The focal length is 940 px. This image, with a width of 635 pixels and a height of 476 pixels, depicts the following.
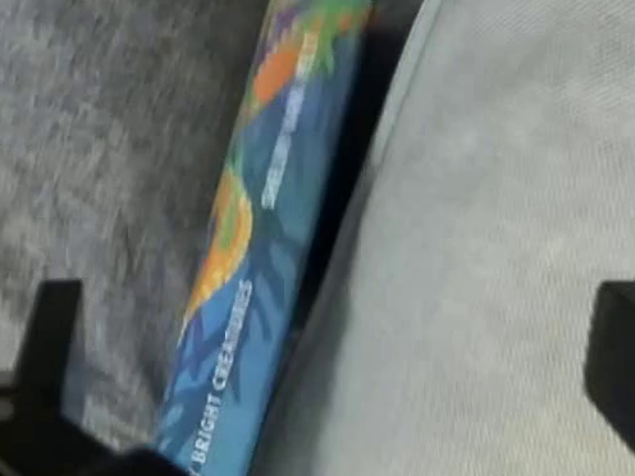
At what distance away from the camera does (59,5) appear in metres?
0.446

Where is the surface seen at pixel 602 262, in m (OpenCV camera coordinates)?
(0.073, 0.006, 0.263)

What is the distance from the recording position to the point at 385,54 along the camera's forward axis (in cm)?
43.8

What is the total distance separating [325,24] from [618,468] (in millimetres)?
220

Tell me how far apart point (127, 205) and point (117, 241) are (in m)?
0.023

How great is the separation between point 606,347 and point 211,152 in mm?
326

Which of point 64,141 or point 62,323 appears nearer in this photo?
point 62,323

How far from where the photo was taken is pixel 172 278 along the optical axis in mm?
508

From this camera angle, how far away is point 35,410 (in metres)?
0.112

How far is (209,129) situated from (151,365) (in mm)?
153

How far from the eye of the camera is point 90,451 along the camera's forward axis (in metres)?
0.104

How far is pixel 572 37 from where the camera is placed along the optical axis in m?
0.261

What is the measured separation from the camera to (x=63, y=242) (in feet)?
1.663

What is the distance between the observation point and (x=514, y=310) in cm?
29.0

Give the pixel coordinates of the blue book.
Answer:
(278, 195)

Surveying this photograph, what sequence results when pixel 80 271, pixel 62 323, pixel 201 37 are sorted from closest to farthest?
pixel 62 323 < pixel 201 37 < pixel 80 271

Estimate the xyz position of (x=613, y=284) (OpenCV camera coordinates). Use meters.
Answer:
(0.047, 0.007, 0.163)
